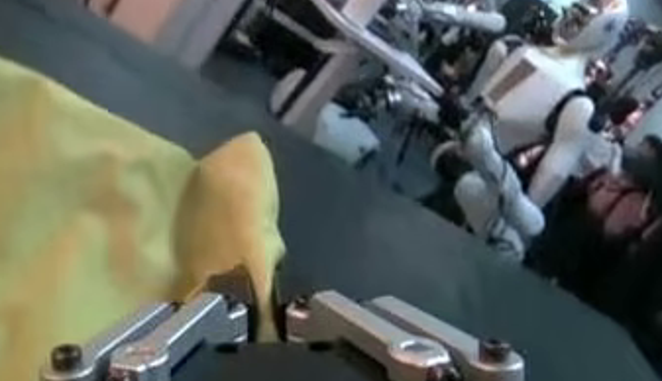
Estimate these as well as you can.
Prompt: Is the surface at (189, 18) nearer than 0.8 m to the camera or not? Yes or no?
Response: no

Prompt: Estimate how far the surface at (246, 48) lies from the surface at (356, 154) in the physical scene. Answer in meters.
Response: 1.101 m

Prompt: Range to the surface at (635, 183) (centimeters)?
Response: 325.1 cm

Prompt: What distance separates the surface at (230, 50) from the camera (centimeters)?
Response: 357.7 cm

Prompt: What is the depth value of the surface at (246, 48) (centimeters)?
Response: 373.6 cm

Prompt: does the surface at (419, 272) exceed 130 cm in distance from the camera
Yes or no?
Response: no

